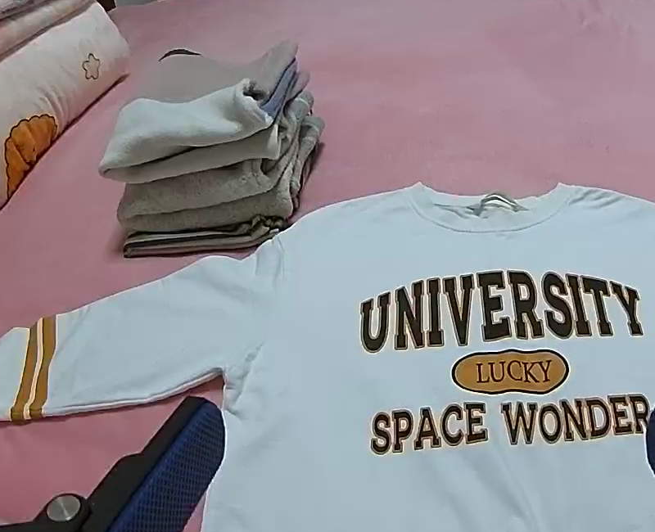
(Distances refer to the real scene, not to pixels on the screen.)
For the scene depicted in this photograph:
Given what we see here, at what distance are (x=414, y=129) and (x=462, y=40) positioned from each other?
37.0 centimetres

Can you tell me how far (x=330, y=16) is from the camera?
1.181 metres

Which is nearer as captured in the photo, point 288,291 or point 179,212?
point 288,291

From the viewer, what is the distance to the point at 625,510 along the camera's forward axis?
0.289 meters

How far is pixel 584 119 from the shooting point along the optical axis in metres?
0.640

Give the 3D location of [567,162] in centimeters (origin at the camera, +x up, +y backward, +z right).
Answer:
(13.3, -57.8, 30.1)

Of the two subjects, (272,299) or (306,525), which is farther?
(272,299)

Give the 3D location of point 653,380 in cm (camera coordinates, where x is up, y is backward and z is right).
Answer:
(-9.9, -34.8, 26.7)

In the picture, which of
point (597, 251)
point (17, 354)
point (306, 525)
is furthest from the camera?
point (17, 354)

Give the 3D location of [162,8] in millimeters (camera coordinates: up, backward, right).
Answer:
(929, -1630, -653)

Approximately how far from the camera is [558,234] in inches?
19.27

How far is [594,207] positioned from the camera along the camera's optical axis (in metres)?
0.508

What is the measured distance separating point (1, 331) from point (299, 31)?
0.927 metres

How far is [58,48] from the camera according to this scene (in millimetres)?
891

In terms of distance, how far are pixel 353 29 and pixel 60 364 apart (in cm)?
93.5

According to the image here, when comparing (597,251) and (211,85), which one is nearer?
(597,251)

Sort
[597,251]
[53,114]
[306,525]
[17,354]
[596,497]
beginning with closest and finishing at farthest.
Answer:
[596,497], [306,525], [597,251], [17,354], [53,114]

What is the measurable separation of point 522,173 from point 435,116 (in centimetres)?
18.9

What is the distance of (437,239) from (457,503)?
277mm

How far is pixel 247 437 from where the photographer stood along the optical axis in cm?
40.4

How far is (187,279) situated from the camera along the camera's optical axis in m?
0.555

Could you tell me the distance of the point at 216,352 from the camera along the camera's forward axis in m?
0.470

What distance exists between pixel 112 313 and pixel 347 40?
77.1 centimetres
